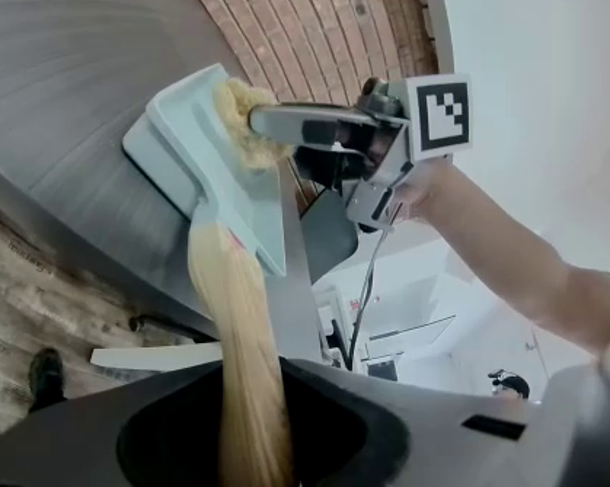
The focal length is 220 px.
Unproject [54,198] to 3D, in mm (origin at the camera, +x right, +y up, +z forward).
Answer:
(-88, 19, 47)

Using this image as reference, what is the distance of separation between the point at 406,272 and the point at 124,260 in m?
1.584

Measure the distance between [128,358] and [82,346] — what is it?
0.220m

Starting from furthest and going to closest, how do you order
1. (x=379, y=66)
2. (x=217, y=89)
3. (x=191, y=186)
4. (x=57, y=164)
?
(x=379, y=66) → (x=217, y=89) → (x=191, y=186) → (x=57, y=164)

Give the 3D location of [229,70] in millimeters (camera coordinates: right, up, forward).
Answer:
(-149, 396, 406)

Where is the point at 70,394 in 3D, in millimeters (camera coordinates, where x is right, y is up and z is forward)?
(-694, -477, 343)

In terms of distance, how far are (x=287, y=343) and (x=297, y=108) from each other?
25.1 cm

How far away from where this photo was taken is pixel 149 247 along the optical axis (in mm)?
89

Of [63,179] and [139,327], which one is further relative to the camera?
[139,327]

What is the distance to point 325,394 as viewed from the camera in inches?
2.63

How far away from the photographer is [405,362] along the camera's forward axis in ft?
10.228

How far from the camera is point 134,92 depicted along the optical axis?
10.2 cm

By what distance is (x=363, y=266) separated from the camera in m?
1.453

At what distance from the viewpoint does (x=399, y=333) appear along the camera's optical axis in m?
2.302

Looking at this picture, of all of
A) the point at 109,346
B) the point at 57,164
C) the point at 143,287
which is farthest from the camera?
the point at 109,346

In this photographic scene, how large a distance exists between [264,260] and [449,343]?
3.629 m

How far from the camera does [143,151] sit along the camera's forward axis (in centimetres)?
8.5

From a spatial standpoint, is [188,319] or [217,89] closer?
[188,319]

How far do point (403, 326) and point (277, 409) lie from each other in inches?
104.42

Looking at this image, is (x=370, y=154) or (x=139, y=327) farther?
(x=139, y=327)

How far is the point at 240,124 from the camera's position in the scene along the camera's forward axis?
178 millimetres

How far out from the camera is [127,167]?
8.6 centimetres

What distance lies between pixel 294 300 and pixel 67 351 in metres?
0.760
